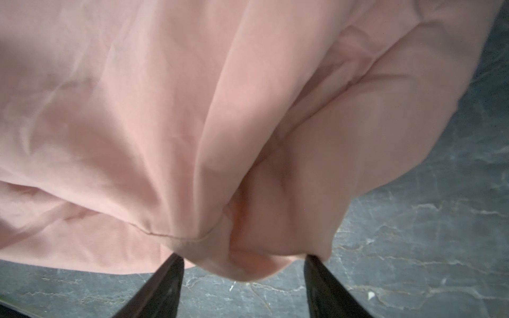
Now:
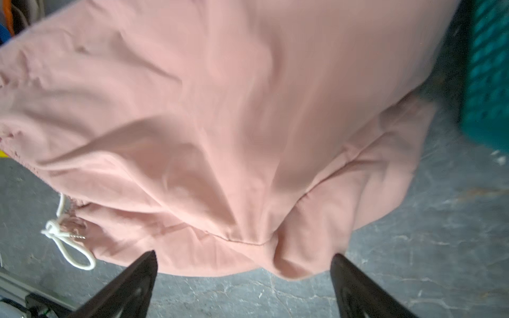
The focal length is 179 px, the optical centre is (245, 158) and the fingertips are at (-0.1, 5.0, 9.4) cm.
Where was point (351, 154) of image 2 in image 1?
[360, 65]
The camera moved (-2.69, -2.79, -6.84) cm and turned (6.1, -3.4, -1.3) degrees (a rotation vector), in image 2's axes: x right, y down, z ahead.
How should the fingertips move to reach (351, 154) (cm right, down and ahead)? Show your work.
Match in image 1: (360, 65)
Lens distortion: small
Corrected for the turn = (360, 65) rotated by (-6.1, 3.4, 1.3) degrees = (371, 88)
Parallax in y = 88 - 154 = -66 px
Pixels from centre = 88 - 158 = -70 px
Depth = (focal length * move down - pixels from centre * move ahead) / parallax = (179 * (-2.79) - (-70) * (-6.84)) / (-66) = (-499.41 - 478.8) / (-66) = -978.21 / (-66) = 14.8 cm
Right of the camera = (x - centre x) * depth / focal length = (351 - 245) * 14.8 / 179 = 8.8 cm
Down from the camera = (y - centre y) * depth / focal length = (154 - 158) * 14.8 / 179 = -0.3 cm
From the fingertips = (right, down, depth) - fingertips = (8.8, -0.3, 14.8) - (-0.1, 5.0, 9.4) = (8.9, -5.3, 5.4) cm
Would closing now pinch that exact spot? no
